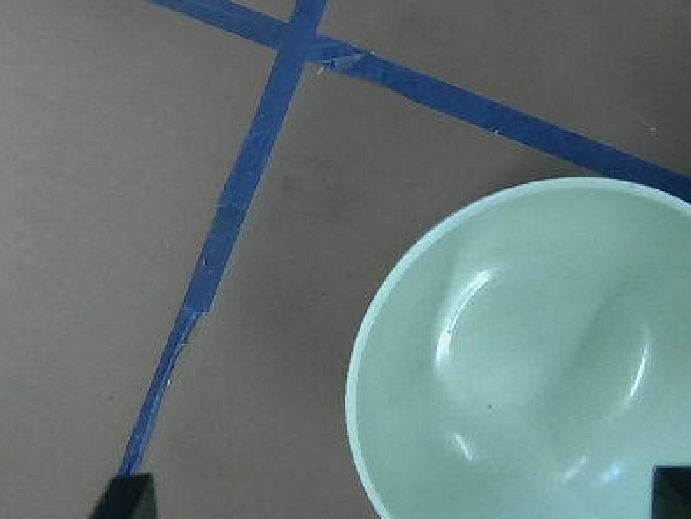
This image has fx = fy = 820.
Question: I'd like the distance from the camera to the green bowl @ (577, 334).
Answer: 11.6 inches.

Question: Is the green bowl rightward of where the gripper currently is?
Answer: Yes.

